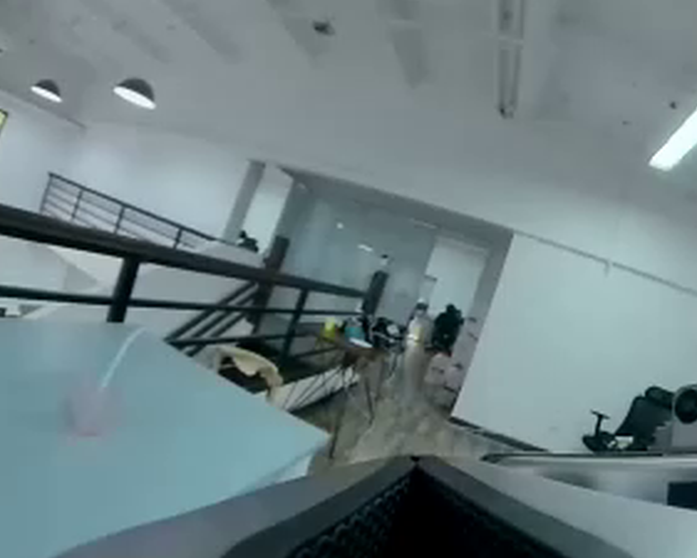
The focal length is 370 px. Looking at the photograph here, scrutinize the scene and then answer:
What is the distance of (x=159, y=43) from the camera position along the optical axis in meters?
5.162

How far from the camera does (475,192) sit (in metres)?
3.861

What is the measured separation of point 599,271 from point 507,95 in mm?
2096

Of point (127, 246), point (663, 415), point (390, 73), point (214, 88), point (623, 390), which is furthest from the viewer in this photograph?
point (214, 88)

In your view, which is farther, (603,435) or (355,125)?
(355,125)

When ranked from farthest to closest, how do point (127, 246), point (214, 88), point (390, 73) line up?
point (214, 88), point (390, 73), point (127, 246)

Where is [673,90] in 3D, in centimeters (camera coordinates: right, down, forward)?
(275.0, -166.3, 227.6)

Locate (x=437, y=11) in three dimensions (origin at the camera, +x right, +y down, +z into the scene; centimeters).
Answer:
(75.3, -250.6, 295.3)

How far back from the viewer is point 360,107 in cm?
443.9

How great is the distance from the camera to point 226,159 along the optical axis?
514.6 cm

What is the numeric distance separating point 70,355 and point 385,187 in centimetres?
375.7

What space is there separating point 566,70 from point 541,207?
4.664ft

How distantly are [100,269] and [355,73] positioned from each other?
5.030 m

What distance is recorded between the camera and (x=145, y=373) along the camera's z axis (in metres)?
0.983

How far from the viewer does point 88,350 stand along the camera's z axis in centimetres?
97.7

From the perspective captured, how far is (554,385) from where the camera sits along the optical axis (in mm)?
3440

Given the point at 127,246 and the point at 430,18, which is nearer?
the point at 127,246

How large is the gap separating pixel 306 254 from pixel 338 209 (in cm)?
90.3

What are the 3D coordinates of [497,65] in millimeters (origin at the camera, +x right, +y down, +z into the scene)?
(1334, -2011, 3006)

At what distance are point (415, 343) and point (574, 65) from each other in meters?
4.464

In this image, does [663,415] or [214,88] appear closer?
[663,415]

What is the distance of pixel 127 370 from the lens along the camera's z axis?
96.1cm

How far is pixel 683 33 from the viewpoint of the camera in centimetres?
174.5
